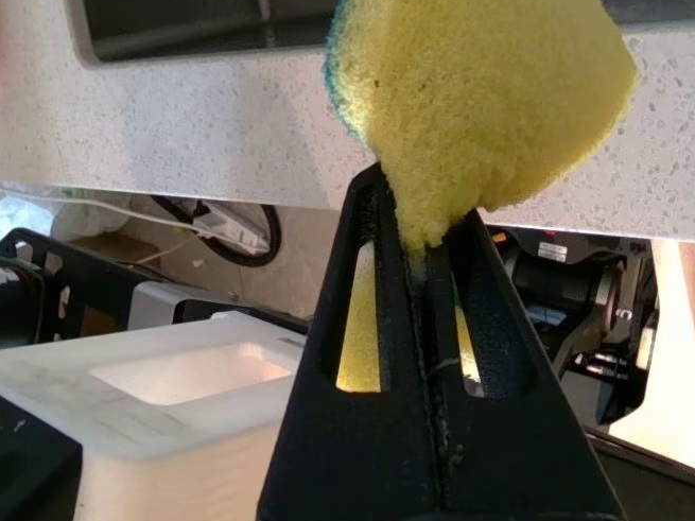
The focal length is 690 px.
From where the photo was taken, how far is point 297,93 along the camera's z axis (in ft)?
1.378

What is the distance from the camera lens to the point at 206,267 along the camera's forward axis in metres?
1.848

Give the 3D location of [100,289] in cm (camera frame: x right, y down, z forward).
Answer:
(-22.4, 2.6, 62.1)

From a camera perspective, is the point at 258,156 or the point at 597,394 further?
the point at 597,394

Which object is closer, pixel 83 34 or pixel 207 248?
pixel 83 34

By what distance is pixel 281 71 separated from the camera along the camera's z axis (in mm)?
421

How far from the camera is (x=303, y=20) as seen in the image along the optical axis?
2.146 feet

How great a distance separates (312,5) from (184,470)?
18.92 inches

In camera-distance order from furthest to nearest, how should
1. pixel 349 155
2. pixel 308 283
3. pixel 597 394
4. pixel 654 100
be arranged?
pixel 308 283
pixel 597 394
pixel 349 155
pixel 654 100

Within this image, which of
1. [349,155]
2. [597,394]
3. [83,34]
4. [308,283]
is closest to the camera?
[349,155]

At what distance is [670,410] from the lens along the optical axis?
3.493ft

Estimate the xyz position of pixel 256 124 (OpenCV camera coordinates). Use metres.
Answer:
(-0.060, -0.090, 0.448)

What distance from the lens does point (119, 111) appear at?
52.0 cm

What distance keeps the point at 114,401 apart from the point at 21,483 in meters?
0.063

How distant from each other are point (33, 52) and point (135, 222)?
143.2cm

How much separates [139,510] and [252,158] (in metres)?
0.245

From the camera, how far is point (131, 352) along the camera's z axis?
409mm

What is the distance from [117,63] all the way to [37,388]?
28.5 cm

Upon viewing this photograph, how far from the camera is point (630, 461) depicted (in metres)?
0.395

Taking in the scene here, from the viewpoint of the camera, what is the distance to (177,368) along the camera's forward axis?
426 mm

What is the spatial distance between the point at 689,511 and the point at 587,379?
0.835m

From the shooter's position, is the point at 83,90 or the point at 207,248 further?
the point at 207,248

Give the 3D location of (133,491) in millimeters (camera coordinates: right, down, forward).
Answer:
(-88, 94, 285)
